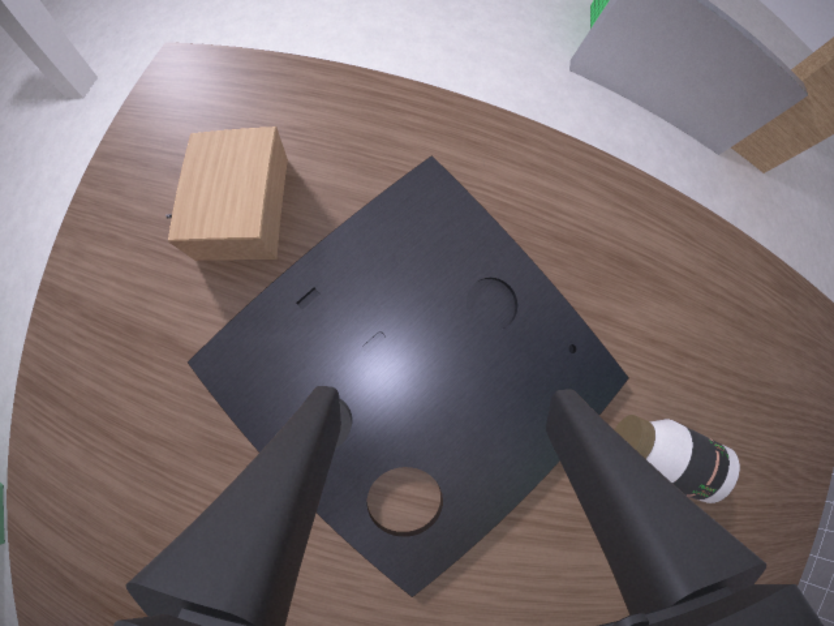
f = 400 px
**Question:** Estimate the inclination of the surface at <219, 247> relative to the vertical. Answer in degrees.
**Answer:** 0

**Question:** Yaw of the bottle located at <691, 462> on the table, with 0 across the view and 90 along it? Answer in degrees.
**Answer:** 24

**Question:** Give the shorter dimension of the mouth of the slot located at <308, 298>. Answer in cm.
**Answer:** 0.6

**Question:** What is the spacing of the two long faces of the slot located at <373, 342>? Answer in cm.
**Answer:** 0.5

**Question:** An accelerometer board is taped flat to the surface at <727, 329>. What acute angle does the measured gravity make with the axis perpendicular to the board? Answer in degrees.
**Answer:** 0

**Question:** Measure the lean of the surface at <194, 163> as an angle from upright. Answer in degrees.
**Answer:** 90

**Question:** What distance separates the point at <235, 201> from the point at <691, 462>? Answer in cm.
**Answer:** 31.1

